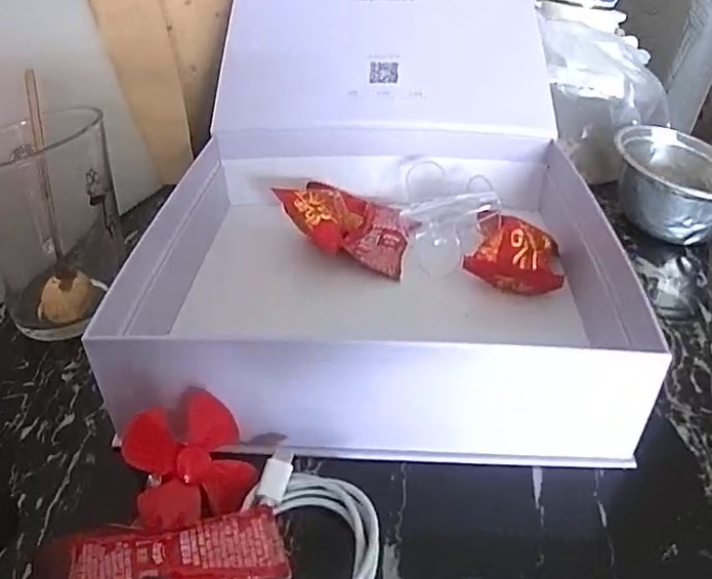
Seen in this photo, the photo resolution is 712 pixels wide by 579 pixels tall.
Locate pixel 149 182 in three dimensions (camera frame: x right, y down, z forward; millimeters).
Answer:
(-154, -86, 459)

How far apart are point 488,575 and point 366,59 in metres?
0.33

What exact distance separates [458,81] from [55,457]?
329mm

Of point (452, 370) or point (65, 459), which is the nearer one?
point (452, 370)

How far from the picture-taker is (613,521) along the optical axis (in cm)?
21.6

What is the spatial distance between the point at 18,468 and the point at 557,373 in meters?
0.23

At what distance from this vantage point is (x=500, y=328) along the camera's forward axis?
0.31 m

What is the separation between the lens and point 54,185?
10.56 inches

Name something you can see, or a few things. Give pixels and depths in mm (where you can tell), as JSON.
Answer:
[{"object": "red plastic fan", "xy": [191, 456], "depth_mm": 213}, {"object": "glass cup", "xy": [36, 209]}, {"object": "open white gift box", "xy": [374, 393], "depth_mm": 225}, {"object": "flat red snack packet", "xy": [161, 562]}, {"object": "metal bowl", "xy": [676, 178]}]

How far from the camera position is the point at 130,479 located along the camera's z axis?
23.7 centimetres

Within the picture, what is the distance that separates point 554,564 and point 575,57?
0.35 metres

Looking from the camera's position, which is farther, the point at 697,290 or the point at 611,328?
the point at 697,290

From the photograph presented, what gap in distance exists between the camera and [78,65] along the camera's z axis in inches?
15.53

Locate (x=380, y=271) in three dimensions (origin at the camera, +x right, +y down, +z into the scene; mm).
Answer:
(14, -10, 352)

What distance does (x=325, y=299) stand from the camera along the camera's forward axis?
33.2cm

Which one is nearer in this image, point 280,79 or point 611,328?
point 611,328

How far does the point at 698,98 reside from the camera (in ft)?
2.08

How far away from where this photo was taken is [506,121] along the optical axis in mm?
390
